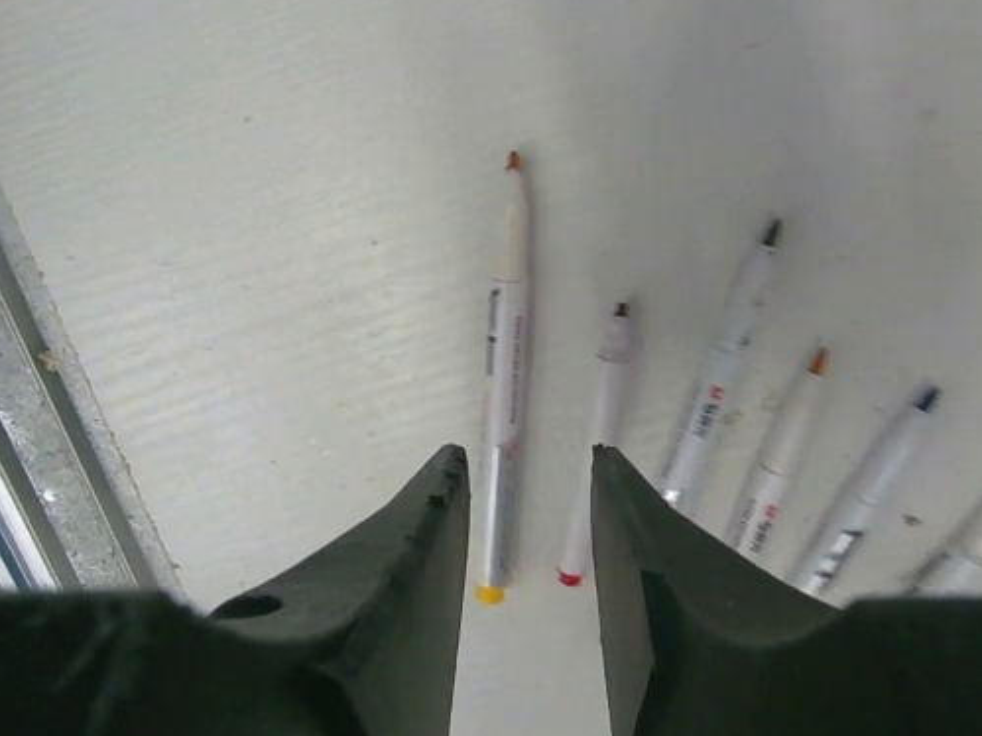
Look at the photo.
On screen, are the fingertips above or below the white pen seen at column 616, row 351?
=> below
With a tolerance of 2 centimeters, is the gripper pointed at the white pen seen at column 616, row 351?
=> no
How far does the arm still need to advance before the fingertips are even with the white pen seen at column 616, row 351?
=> 5.8 centimeters
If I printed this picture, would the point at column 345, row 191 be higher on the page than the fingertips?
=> yes
